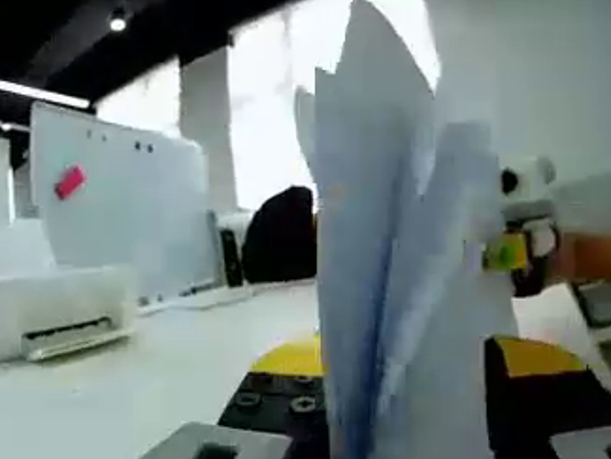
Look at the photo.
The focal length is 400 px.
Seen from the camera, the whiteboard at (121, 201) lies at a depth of 128.7 centimeters.
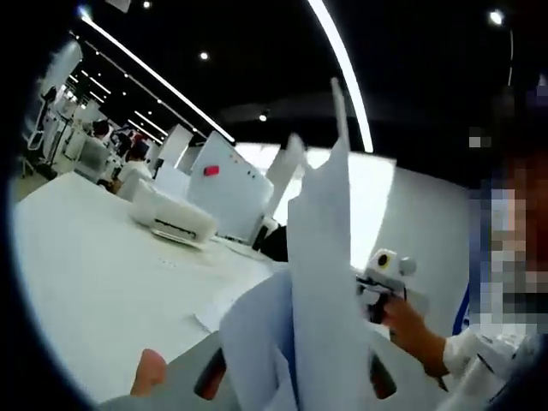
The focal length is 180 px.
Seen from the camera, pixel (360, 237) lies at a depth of 241.7 centimeters.
